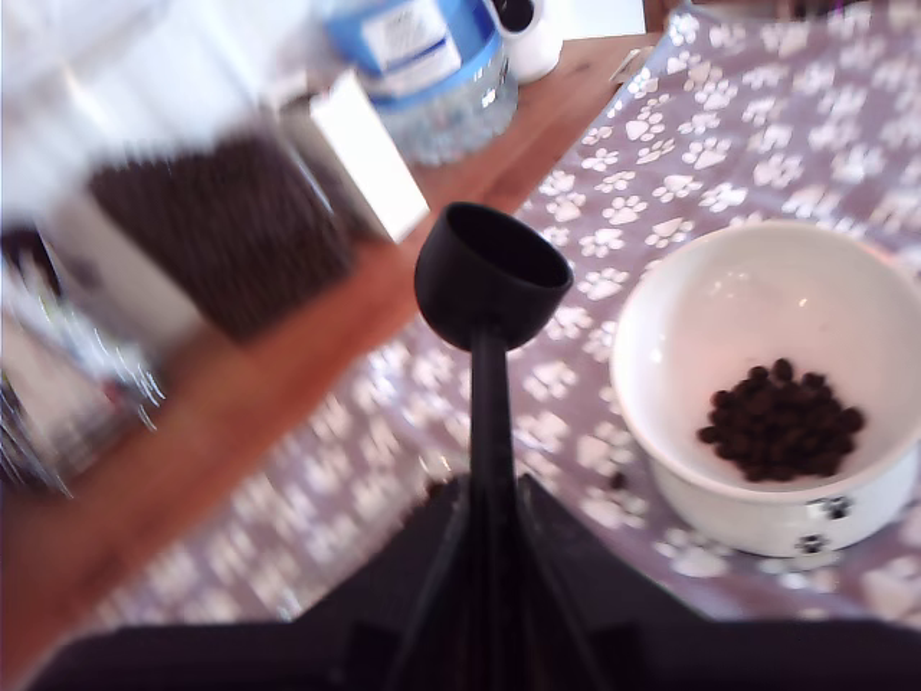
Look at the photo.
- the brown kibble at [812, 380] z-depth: 31.0 centimetres
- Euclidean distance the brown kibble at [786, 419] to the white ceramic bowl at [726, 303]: 6.3 centimetres
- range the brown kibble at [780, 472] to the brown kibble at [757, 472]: 0.9 centimetres
